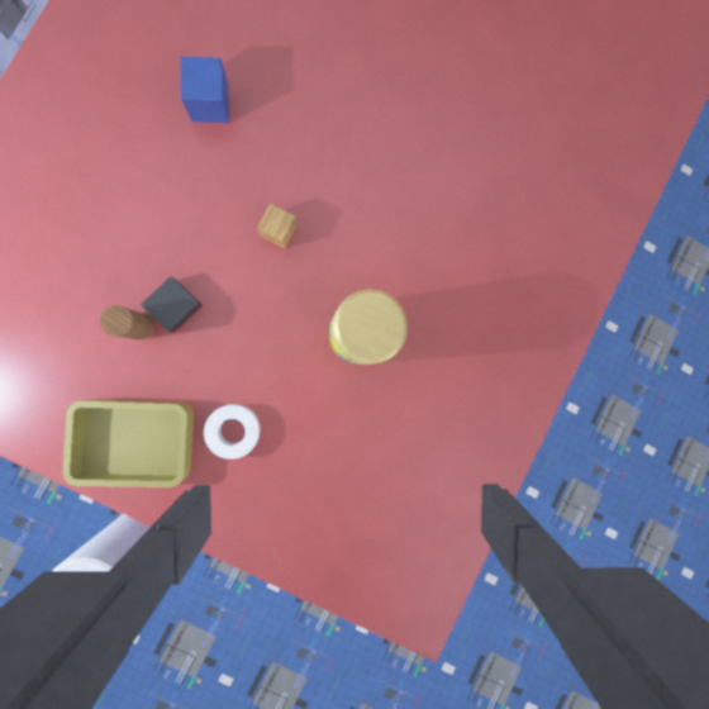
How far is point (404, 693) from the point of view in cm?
146.0

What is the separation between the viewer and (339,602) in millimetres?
539

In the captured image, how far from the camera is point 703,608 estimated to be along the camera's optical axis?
157.6 centimetres

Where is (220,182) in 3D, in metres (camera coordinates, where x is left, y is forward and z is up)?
(0.161, 0.538, 0.206)

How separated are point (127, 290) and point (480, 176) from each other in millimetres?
456

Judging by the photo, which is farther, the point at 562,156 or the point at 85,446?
the point at 562,156

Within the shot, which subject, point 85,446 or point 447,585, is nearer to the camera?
point 85,446

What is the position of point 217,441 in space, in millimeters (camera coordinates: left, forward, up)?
(157, 511, -99)

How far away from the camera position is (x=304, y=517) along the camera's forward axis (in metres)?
0.538

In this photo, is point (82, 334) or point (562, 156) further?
point (562, 156)

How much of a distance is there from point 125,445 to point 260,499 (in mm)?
167

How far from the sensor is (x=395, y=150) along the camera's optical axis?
56.1cm

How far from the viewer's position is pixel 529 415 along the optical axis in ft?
1.870

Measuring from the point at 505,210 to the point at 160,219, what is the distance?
427 millimetres

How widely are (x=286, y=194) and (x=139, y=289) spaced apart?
0.208m

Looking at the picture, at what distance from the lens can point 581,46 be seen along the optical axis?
1.938ft

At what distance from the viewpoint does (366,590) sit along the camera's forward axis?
543 mm
